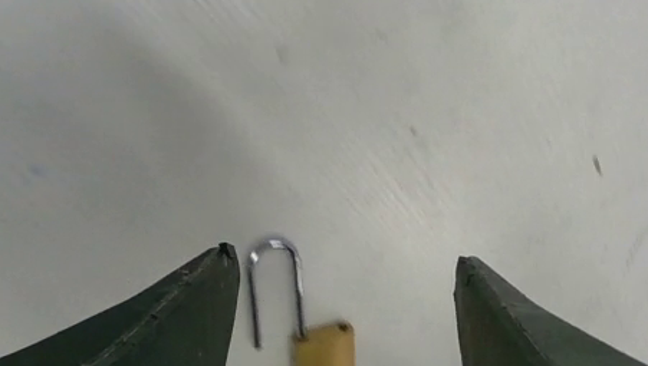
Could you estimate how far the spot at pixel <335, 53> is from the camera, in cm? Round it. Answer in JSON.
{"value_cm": 25}

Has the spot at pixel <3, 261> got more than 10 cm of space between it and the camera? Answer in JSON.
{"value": true}

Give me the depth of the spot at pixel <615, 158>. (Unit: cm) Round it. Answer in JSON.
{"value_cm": 34}

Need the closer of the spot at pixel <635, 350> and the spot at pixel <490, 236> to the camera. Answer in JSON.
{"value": "spot at pixel <490, 236>"}

